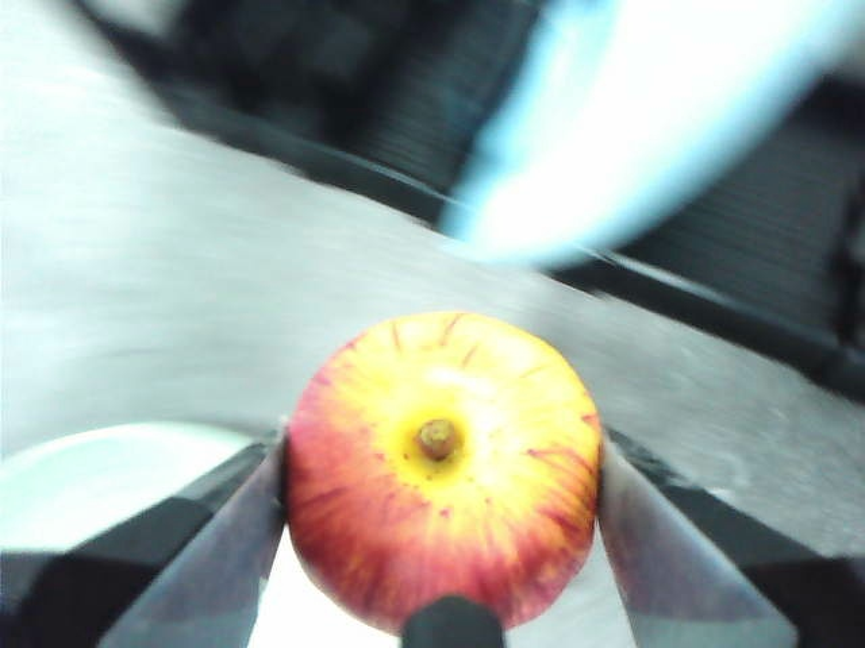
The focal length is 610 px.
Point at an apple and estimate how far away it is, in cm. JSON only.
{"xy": [442, 448], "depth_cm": 10.8}
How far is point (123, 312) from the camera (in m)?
0.265
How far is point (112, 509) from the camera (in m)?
0.236
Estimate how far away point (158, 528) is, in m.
0.086
